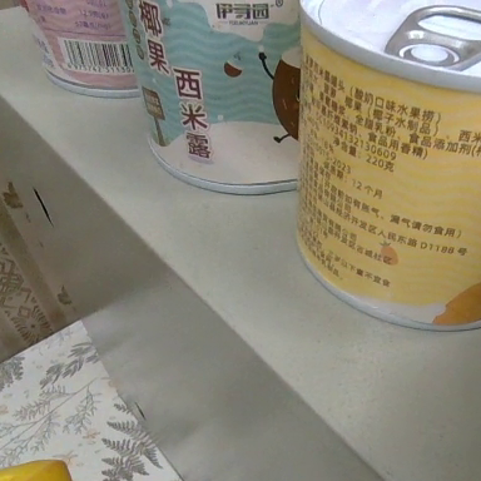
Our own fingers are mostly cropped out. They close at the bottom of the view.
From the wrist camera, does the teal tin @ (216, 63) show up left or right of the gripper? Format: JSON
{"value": "left"}

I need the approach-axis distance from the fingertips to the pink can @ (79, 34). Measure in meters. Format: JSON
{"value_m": 0.13}

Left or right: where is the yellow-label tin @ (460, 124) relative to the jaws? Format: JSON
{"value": "right"}

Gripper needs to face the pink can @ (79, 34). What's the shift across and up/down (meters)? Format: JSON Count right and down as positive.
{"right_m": -0.09, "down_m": -0.08}

